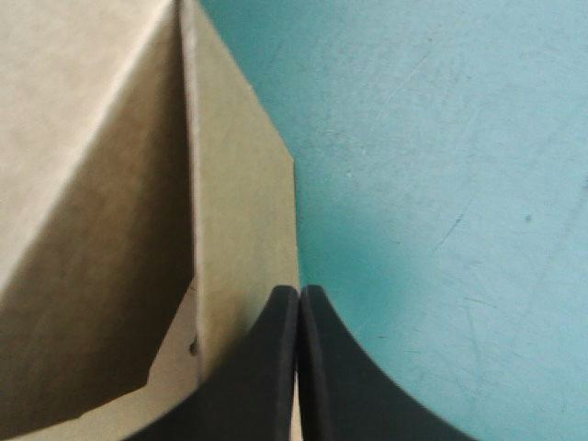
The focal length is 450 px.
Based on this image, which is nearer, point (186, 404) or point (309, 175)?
point (186, 404)

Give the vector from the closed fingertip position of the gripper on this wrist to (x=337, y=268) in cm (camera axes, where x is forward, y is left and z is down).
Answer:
(15.0, -2.6, 1.0)

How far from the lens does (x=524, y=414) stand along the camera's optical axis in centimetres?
25.5

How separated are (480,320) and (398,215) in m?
0.075

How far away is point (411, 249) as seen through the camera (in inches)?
10.56

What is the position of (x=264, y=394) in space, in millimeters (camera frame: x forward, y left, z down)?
(71, 4, 31)

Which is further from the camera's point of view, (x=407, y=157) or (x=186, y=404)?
(x=407, y=157)

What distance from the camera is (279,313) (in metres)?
0.100

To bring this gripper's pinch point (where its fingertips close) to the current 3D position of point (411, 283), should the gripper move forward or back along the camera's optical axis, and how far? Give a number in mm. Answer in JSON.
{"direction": "forward", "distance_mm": 145}

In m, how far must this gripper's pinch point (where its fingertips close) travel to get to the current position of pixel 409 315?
0.163

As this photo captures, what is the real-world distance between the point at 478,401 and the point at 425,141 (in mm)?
151

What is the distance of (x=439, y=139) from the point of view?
0.269 meters

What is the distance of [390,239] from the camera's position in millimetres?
270

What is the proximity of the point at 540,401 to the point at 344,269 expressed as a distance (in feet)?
0.423

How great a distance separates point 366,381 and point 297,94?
0.737 ft

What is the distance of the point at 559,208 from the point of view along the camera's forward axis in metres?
0.259

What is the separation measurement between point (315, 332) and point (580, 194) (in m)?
0.230

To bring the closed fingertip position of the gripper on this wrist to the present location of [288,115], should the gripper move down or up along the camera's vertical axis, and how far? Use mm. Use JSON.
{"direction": "up", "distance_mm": 84}

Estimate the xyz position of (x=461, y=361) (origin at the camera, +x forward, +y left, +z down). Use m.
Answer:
(0.262, -0.097, 0.093)

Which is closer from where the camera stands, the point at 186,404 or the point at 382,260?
the point at 186,404

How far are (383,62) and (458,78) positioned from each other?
4.5 centimetres

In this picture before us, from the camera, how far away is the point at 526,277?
0.260m

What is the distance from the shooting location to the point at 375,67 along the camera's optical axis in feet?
0.901

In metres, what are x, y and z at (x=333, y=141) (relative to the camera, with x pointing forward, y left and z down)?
(0.276, -0.025, -0.035)

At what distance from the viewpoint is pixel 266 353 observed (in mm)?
85
